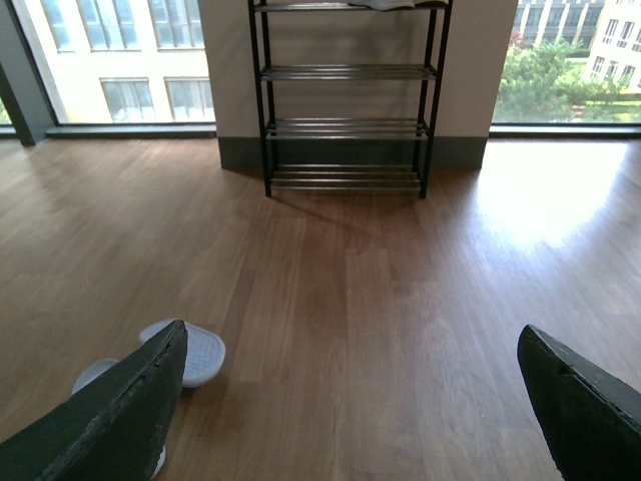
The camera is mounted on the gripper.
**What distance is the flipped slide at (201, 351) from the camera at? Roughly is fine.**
66 cm

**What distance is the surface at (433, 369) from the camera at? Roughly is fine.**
69 cm

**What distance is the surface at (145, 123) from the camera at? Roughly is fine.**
168 cm

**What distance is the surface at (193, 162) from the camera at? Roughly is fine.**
148 cm

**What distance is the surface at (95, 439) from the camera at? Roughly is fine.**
6 cm

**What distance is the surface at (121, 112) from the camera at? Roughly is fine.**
167 cm

